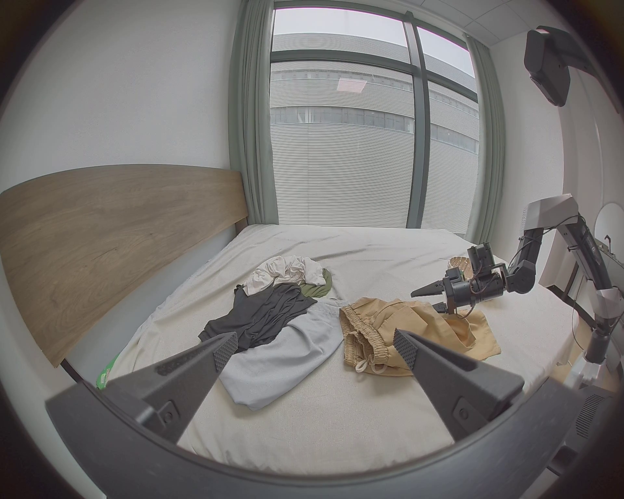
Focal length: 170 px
Estimate the distance between the camera and the spot at [272, 146]. about 4.3 ft
Answer this for the image: the spot at [354, 119] closer to the camera than the spot at [211, 295]? no
depth from camera for the spot at [390, 389] about 0.9 ft
ok so the spot at [392, 196] and the spot at [354, 320], which one is further away from the camera in this shot the spot at [392, 196]
